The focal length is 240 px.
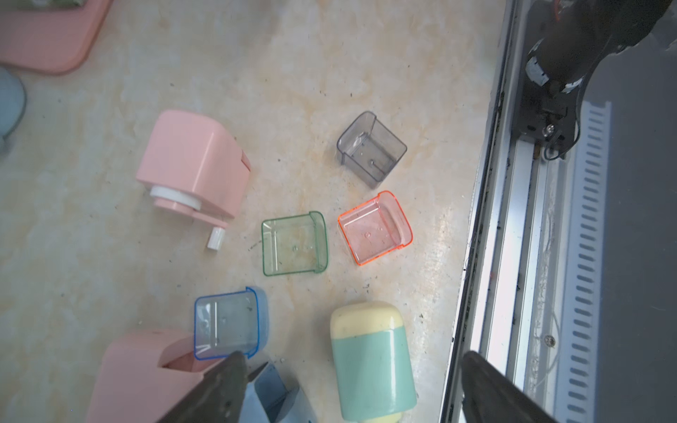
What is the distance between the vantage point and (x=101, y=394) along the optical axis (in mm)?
164

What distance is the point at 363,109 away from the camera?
284 millimetres

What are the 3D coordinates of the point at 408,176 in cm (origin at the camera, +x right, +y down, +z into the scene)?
(7.0, -5.1, 26.9)

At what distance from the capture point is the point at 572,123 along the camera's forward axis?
10.98 inches

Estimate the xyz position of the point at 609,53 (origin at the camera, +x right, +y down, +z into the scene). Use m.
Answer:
(0.263, -0.163, 0.239)

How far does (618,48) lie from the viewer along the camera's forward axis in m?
0.234

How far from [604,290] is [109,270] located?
0.506 m

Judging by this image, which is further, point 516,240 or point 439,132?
point 439,132

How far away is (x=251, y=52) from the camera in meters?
0.293

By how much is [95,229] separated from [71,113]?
0.134 m

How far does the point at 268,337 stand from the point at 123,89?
0.312 metres

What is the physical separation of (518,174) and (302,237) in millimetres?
259

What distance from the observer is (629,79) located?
12.22 inches

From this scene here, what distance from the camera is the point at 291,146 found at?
269 millimetres

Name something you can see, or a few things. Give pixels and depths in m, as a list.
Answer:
- pink sharpener (193,161): 0.181 m
- green-and-cream sharpener (369,366): 0.157 m
- blue tray (227,322): 0.224 m
- orange tray (373,227): 0.252 m
- green tray (293,243): 0.244 m
- grey tray (369,149): 0.266 m

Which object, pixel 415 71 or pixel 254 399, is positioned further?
pixel 415 71

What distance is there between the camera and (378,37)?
0.308 metres

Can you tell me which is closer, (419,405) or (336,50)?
(419,405)
